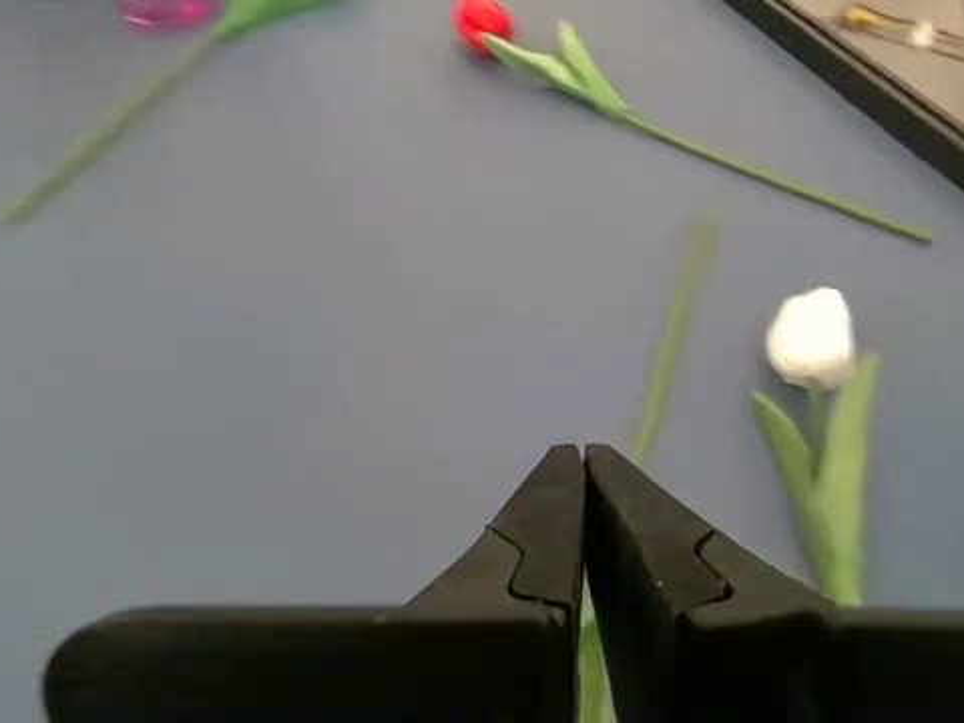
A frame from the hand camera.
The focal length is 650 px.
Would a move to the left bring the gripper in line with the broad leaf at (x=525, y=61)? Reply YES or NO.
YES.
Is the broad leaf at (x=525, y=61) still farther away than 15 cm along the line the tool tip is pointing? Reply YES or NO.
YES.
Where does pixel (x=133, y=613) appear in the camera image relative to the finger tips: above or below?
Below.
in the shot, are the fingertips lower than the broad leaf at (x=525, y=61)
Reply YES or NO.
YES.
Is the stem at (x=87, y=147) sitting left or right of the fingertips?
left
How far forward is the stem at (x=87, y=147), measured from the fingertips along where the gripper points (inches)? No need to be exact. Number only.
12
